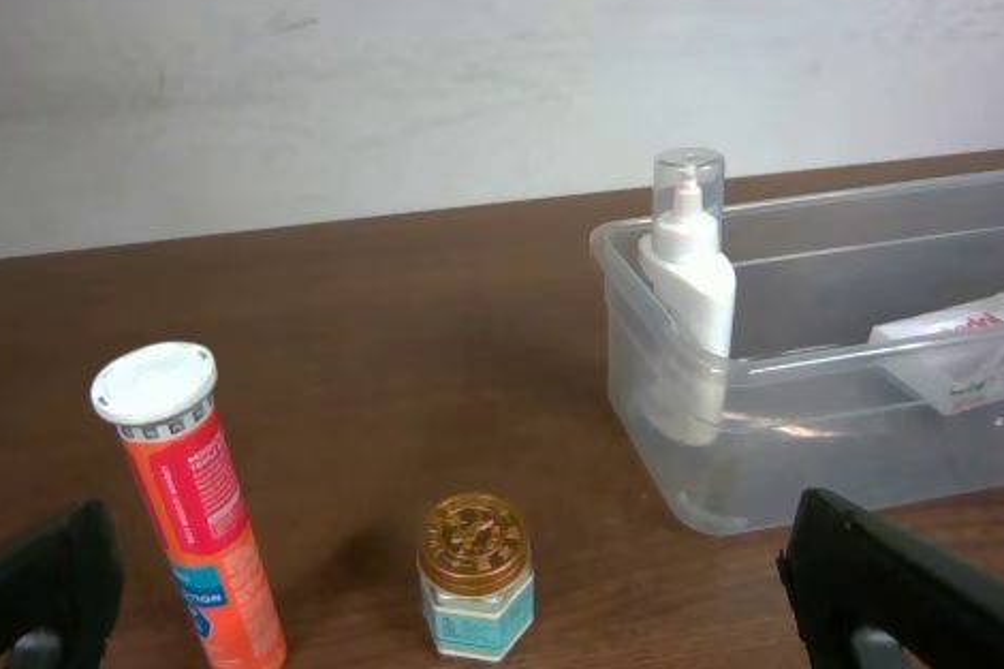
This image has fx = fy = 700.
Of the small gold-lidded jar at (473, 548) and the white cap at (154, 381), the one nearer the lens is the white cap.
